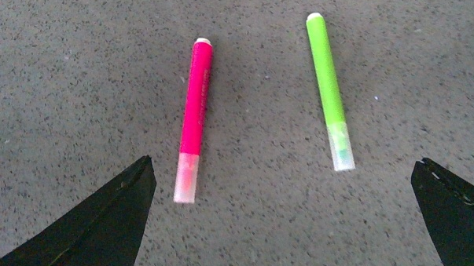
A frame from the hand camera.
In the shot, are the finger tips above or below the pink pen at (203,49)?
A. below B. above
A
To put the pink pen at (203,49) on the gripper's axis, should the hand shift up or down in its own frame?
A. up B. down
B
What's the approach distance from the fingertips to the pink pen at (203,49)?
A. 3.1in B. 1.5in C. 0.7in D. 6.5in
D
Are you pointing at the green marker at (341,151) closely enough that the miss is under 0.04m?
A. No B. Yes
A
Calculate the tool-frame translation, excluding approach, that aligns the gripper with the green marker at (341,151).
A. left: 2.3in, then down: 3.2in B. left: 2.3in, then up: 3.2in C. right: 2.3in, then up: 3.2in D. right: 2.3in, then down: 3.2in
D
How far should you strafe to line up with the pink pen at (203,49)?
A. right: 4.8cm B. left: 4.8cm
B
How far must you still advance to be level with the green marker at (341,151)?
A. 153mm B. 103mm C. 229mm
B
